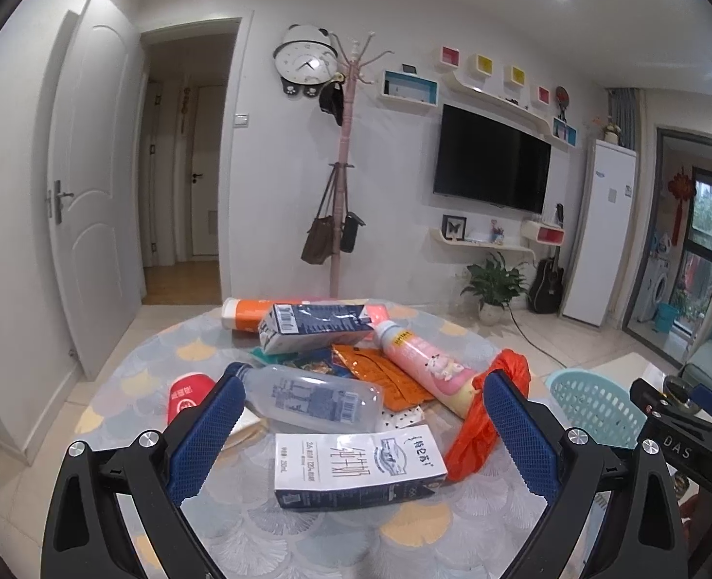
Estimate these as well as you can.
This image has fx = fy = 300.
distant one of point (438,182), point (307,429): Point (438,182)
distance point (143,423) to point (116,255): 1.89 m
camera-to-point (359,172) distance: 1.76 m
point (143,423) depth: 0.23 m
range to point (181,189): 2.72 m
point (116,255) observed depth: 1.50 m
